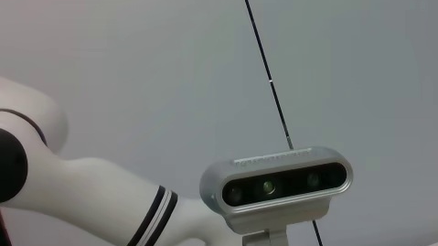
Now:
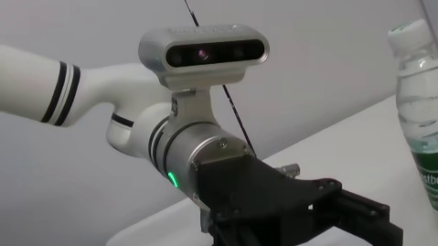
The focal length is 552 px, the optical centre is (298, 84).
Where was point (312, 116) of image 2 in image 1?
[394, 236]
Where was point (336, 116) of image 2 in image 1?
[420, 239]
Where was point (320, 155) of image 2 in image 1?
out of view
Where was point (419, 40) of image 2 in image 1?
out of view
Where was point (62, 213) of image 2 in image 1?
out of view
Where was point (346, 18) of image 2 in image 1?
out of view
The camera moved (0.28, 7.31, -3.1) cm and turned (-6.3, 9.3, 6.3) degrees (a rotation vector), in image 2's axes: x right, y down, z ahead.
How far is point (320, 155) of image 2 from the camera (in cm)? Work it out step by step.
In image 1: out of view, so can't triangulate
Depth by eye ≈ 78.8 cm
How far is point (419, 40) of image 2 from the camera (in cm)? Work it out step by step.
In image 1: out of view, so can't triangulate
Depth by eye ≈ 42.0 cm
